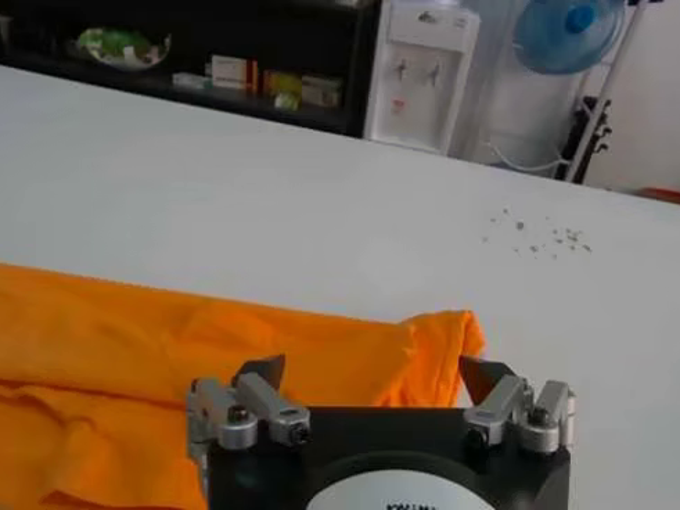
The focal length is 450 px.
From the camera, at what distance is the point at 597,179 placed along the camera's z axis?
6.070 ft

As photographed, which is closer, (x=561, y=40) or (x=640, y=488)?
(x=640, y=488)

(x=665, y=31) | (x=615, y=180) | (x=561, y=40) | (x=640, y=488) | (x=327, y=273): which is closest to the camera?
(x=640, y=488)

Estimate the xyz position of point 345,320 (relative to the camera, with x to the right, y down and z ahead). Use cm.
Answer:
(0.4, 4.7, 32.5)

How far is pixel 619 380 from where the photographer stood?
316 millimetres

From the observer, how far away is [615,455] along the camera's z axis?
0.266 metres

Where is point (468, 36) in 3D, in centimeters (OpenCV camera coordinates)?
(38.3, -64.9, 133.7)

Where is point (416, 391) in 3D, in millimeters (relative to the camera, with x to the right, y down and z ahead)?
(49, 87, 288)

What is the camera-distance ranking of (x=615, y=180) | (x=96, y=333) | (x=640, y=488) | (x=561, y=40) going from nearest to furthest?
1. (x=640, y=488)
2. (x=96, y=333)
3. (x=561, y=40)
4. (x=615, y=180)

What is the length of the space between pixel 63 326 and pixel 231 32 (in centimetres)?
179.9

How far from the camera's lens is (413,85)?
4.799ft

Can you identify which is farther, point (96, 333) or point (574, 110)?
point (574, 110)

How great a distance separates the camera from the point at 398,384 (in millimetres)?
284

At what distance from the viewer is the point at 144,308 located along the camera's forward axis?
1.049 ft

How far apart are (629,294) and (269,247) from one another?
1.074 feet

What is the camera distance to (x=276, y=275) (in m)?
0.370

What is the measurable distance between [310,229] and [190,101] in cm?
159.3

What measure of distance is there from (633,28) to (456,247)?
1271 millimetres

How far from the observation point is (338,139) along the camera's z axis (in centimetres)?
61.9

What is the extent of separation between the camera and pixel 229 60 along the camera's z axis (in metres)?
1.787

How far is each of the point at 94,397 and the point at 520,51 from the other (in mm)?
1496

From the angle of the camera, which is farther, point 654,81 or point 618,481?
point 654,81

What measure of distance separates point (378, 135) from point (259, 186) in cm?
117.0
